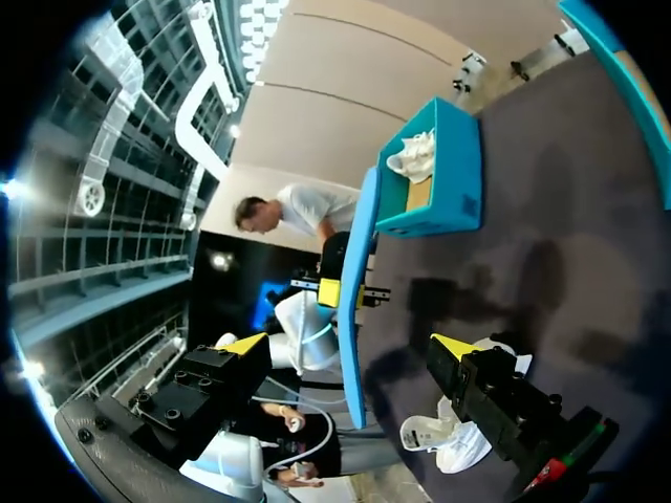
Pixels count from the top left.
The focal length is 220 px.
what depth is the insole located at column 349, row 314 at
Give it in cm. 17.0
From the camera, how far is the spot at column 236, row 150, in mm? 1605
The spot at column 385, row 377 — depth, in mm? 654
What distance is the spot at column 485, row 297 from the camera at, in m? 0.366
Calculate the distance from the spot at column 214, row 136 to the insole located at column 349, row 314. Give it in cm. 658.9
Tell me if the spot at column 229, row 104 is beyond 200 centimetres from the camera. yep
